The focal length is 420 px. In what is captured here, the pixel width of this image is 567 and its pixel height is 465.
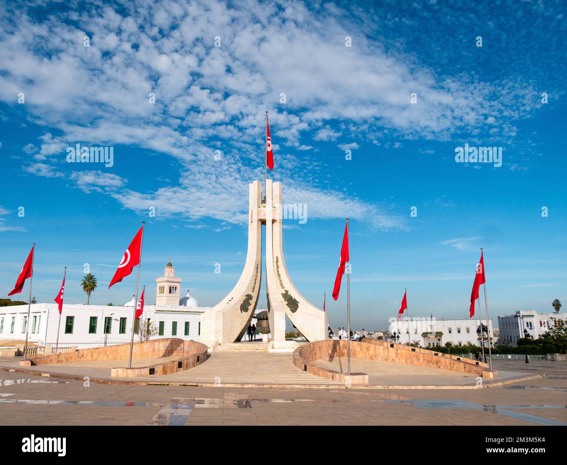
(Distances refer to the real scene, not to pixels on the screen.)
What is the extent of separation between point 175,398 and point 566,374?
74.2 ft

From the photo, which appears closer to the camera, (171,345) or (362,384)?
(362,384)

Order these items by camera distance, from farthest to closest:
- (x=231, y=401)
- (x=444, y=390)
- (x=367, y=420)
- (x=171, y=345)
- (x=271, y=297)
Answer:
(x=271, y=297), (x=171, y=345), (x=444, y=390), (x=231, y=401), (x=367, y=420)

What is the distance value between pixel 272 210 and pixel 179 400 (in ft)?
70.5

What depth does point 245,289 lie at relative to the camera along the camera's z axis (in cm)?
2941

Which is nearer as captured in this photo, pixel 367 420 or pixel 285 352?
pixel 367 420

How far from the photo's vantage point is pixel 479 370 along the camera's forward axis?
2081 cm

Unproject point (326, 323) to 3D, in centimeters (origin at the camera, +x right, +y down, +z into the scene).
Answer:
(286, 609, 2814)

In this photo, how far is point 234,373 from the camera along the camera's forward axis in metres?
18.1

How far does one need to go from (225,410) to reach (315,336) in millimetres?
19178

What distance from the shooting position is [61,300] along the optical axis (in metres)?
27.2

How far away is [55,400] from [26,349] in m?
21.7

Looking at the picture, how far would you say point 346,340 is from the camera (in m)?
26.5

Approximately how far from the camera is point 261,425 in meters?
7.92

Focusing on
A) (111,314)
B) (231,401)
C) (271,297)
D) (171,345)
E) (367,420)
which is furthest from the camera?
(111,314)

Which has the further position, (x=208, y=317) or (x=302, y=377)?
(x=208, y=317)

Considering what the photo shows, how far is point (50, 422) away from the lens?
7.70 meters

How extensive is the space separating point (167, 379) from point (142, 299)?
19.7m

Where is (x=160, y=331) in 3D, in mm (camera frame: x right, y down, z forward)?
(-13783, 11139, 46938)

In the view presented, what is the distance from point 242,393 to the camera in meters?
12.9

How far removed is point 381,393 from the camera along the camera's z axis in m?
13.5
